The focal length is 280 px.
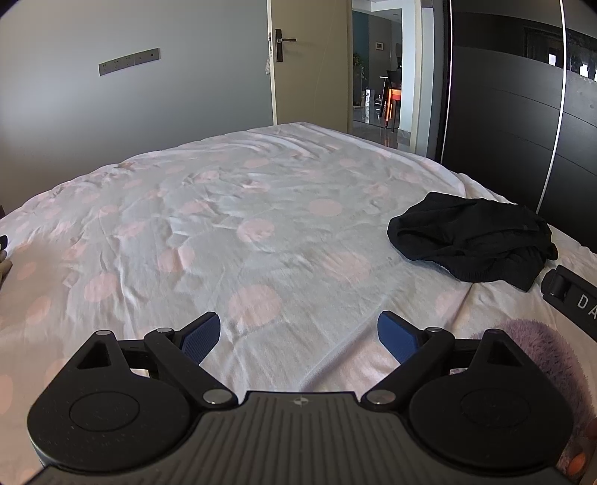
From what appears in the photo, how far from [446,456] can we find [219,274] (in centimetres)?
39.9

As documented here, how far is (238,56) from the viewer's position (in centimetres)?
157.7

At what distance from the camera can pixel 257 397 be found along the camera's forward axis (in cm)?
6.1

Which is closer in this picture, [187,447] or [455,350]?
[187,447]

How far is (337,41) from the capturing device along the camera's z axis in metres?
1.76

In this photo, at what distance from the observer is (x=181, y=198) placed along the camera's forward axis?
2.054 ft

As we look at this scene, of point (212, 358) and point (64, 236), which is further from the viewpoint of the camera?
point (64, 236)

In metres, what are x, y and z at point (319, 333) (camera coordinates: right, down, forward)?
(0.023, 0.098, 0.315)

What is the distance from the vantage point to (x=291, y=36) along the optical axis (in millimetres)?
1547

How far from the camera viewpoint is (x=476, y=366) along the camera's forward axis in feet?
0.21

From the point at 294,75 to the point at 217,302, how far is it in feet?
6.28

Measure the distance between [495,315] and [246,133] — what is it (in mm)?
1156

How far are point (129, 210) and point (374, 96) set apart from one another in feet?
15.18

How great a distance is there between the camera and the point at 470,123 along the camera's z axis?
1348 mm

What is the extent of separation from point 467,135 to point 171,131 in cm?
194.9

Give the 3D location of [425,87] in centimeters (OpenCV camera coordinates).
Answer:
(82.5, -106.2, 146.6)

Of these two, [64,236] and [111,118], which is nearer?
[64,236]

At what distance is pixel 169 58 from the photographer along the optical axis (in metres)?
1.39

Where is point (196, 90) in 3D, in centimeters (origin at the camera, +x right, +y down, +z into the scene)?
(-70.5, -108.7, 158.7)

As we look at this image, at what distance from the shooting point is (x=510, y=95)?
1.02 meters

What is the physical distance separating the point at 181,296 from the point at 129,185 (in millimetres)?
585

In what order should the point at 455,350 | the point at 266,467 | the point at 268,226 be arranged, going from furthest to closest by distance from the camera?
the point at 268,226
the point at 455,350
the point at 266,467

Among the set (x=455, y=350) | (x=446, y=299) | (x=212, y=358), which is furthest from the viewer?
(x=446, y=299)
